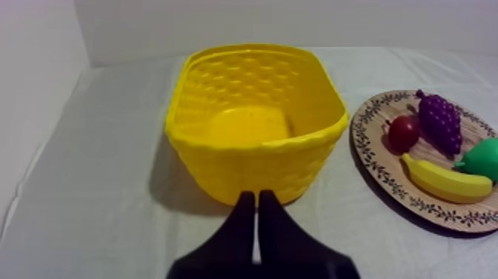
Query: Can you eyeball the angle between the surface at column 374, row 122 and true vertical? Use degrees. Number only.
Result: 86
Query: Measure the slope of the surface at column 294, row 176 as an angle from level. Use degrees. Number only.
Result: 83
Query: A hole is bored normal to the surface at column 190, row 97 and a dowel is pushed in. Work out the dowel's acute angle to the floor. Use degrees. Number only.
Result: 9
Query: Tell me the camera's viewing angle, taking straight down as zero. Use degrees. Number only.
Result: 48
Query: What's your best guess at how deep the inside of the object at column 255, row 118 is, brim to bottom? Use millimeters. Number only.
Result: 111
